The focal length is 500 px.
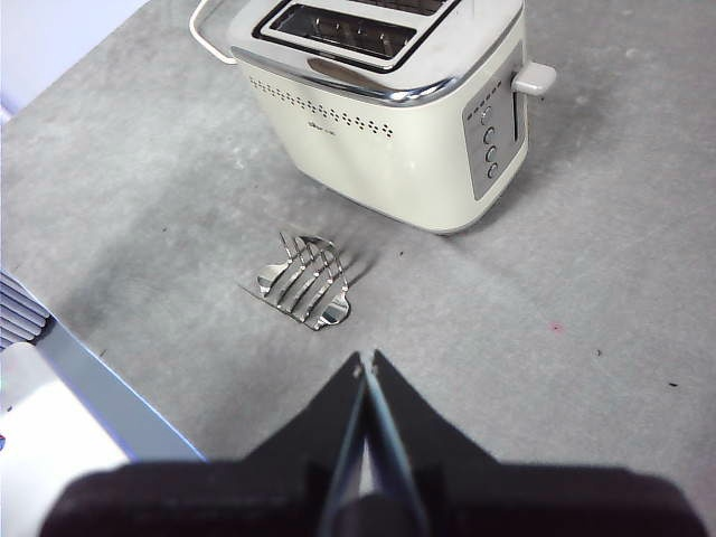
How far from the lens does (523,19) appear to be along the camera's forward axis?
0.37m

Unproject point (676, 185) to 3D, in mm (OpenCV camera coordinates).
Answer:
(278, -73, 456)

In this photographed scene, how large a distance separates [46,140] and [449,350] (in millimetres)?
717

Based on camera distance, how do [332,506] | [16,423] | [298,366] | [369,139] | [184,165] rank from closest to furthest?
[332,506] → [369,139] → [298,366] → [16,423] → [184,165]

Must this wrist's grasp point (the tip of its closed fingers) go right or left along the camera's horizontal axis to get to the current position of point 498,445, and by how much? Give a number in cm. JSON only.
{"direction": "right", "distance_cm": 9.8}

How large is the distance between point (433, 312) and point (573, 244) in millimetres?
139

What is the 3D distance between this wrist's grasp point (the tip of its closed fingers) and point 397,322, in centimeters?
33.6

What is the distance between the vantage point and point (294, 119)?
46.2cm

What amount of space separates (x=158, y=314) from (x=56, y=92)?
1.848 ft

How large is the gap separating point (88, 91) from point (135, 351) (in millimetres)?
536

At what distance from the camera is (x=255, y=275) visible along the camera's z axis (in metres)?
0.53

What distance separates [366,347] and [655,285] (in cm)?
24.5

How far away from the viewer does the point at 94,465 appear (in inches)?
18.21

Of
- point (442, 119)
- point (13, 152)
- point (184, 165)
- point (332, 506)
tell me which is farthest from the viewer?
point (13, 152)

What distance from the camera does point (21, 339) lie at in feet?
5.39

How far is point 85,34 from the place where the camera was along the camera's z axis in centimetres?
119.8

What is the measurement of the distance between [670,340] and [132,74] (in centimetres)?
83.6

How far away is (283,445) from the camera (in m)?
0.08

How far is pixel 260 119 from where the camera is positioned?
0.67 m

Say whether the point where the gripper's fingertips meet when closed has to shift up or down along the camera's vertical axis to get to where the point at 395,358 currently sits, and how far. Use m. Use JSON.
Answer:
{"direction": "down", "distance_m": 0.051}

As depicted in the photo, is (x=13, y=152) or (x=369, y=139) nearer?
(x=369, y=139)

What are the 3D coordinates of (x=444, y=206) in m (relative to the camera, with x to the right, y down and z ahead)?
(0.068, -0.053, 0.440)

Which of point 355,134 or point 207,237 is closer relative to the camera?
point 355,134

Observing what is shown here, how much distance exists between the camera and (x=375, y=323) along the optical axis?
18.23 inches

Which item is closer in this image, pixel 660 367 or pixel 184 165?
pixel 660 367

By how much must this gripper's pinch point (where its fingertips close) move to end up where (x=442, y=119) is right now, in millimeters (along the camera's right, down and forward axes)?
(53, -135, 236)

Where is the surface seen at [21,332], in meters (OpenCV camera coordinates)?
(-1.108, 0.213, 1.626)
